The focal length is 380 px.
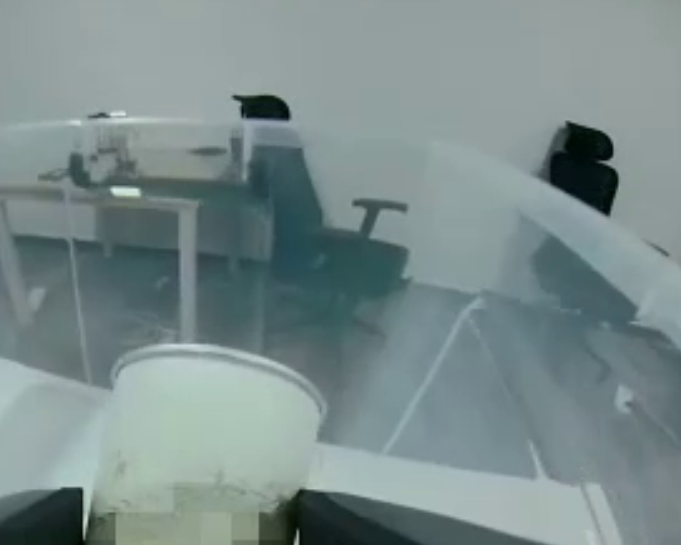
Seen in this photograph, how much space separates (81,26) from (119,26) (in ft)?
0.826

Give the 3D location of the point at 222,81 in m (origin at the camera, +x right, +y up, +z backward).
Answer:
(-0.577, 1.054, -1.905)

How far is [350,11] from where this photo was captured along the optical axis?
182.6 cm

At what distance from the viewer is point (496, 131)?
2.104 metres

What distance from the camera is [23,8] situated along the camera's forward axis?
1.523 meters

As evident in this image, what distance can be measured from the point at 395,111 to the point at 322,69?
1.438 ft

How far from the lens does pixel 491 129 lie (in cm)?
209.7

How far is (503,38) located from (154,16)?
5.990 ft

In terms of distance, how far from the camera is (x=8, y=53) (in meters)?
1.615

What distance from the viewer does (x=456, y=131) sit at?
6.901 ft

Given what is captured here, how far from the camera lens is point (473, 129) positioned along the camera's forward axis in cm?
209.6

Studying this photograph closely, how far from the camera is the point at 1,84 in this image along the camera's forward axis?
1.677 metres

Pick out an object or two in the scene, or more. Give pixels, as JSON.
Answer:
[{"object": "clear cup", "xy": [192, 460]}]

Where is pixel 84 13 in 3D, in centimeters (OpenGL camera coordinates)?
(-131.7, 155.5, -162.2)

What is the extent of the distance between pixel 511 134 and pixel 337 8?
1106 mm
